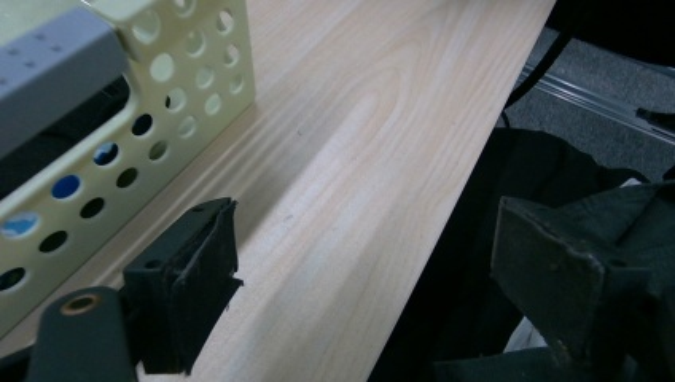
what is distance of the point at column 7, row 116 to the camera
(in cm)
I'd say 6.8 centimeters.
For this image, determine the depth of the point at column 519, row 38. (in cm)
22.1 centimeters.
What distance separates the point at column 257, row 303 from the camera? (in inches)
About 5.1 inches from the camera.
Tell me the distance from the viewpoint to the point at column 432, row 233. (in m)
0.149 meters from the camera.
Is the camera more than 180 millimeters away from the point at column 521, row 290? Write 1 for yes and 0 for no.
0
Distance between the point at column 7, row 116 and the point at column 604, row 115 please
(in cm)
That's roughly 159.7 centimeters.
